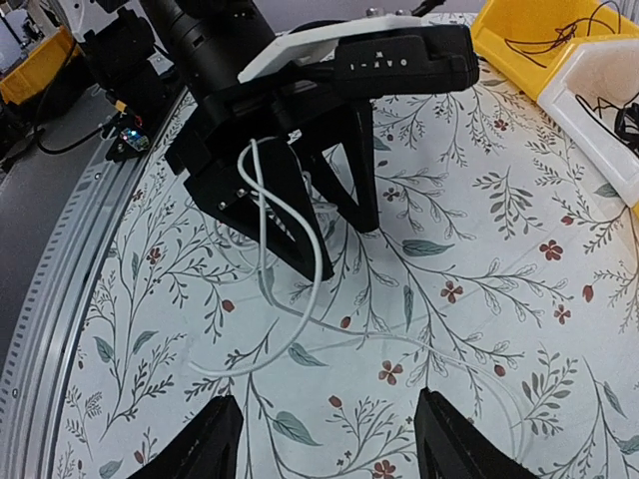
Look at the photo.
point <519, 456> camera range (centimeters) = 13.8
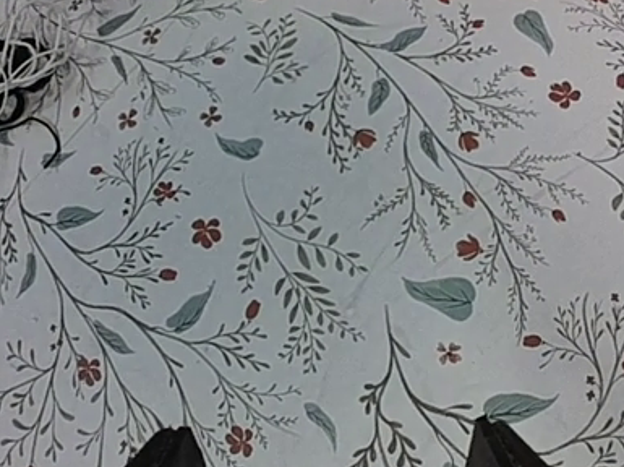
point <145, 263> camera range (centimeters) = 27.9
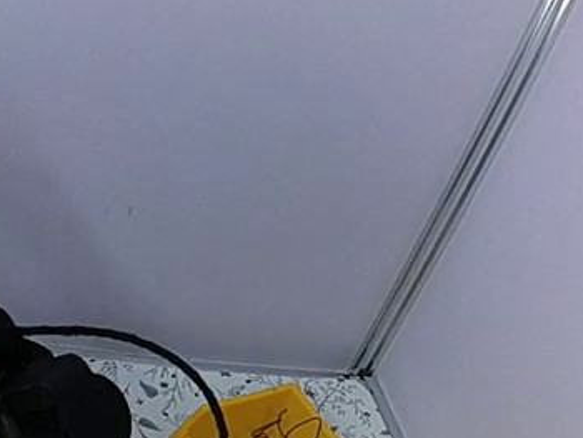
point <468, 367> camera range (centimeters) = 72.9
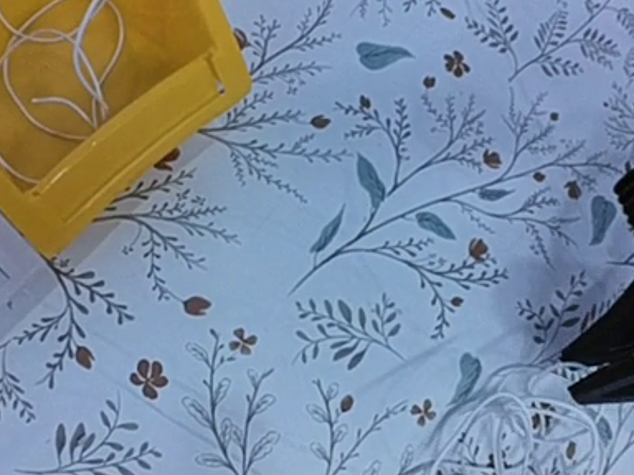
point <278, 365> camera range (centimeters) = 25.1
